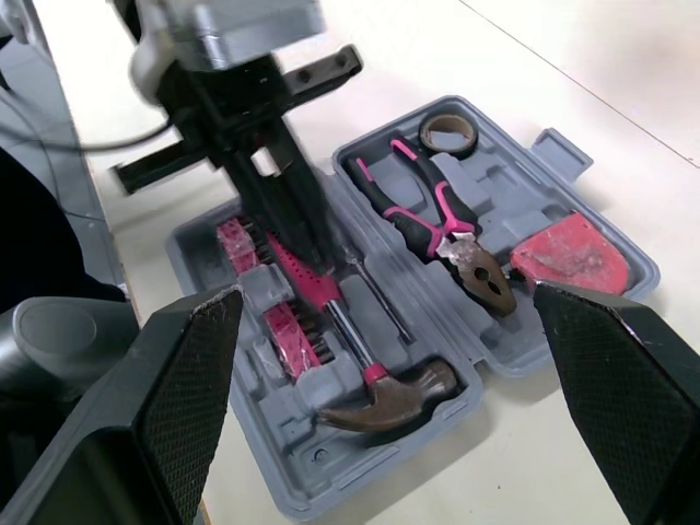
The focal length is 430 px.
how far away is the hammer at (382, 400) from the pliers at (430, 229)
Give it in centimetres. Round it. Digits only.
11
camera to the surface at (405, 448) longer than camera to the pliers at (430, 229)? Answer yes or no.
no
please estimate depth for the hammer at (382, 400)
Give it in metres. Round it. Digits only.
0.22
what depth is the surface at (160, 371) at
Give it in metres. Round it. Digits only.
0.06
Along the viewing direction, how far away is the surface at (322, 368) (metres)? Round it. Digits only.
0.24
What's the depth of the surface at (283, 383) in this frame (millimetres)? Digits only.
238
